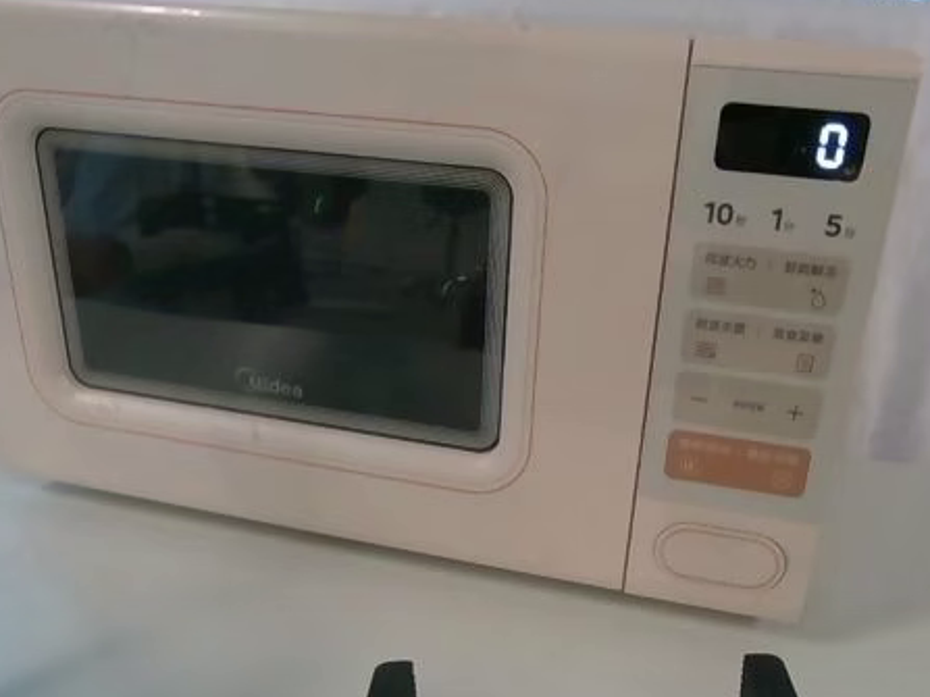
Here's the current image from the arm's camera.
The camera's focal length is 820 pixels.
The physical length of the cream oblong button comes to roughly 6 cm.
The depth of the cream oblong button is 36 cm.
